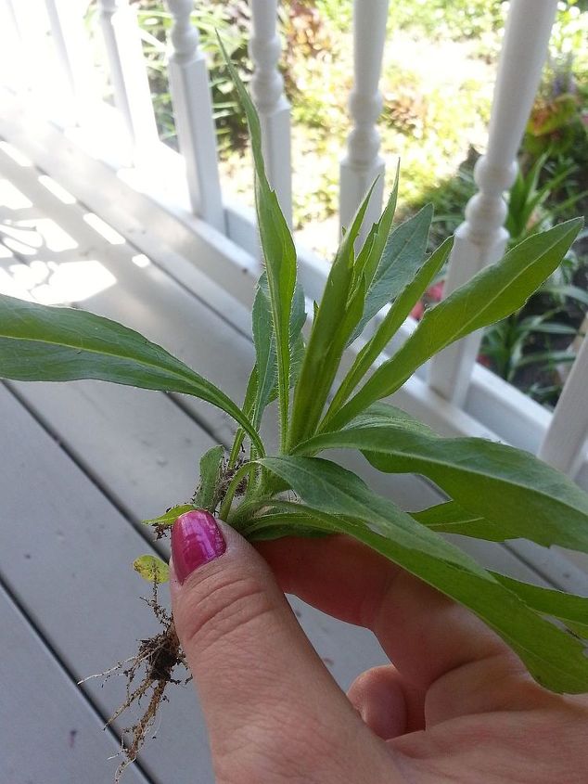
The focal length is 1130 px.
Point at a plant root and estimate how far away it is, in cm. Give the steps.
Location: (150, 685)
Opposite edges: (117, 783), (156, 583)
Size in pixels = sqrt((156 - 117)^2 + (783 - 583)^2) = 204 px
Real size ≈ 5.6 cm
Depth = focal length * real size / size in pixels = 1130 * 5.6 / 204 = 31.0 cm
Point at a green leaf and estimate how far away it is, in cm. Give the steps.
Location: (273, 249)
Opposite edges: (217, 34), (284, 443)
Size in pixels = sqrt((284 - 217)^2 + (443 - 34)^2) = 414 px
Real size ≈ 9.3 cm
Depth = focal length * real size / size in pixels = 1130 * 9.3 / 414 = 25.4 cm
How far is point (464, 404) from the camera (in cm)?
43.5
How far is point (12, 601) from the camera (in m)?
0.387
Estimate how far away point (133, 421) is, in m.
0.437
